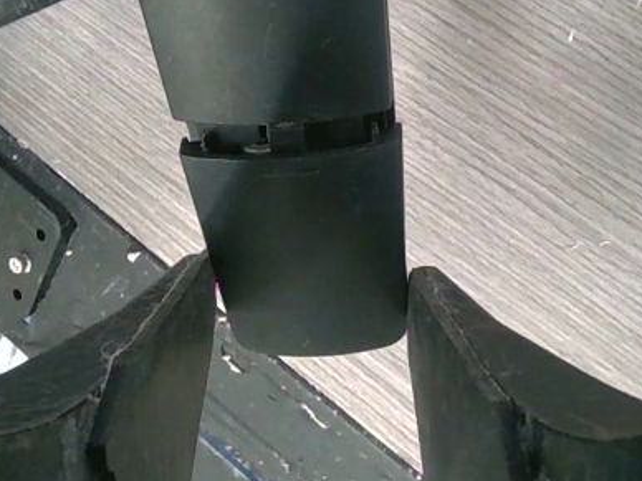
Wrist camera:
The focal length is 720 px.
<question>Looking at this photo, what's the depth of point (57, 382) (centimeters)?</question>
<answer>In this image, the depth of point (57, 382) is roughly 8.3 cm.</answer>
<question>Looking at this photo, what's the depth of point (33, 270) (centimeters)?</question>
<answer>In this image, the depth of point (33, 270) is roughly 35.1 cm.</answer>
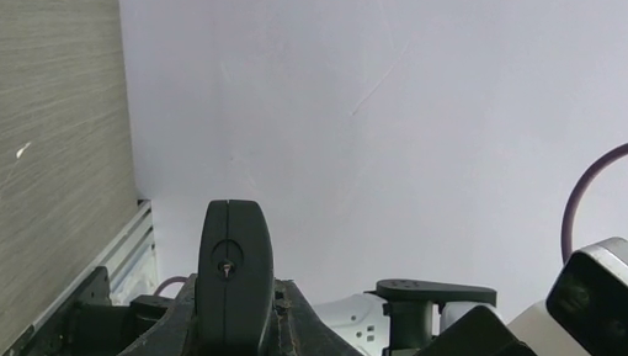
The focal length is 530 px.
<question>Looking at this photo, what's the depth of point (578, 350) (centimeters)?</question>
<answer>In this image, the depth of point (578, 350) is roughly 25.3 cm.</answer>
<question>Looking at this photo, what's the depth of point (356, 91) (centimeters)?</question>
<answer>In this image, the depth of point (356, 91) is roughly 75.3 cm.</answer>
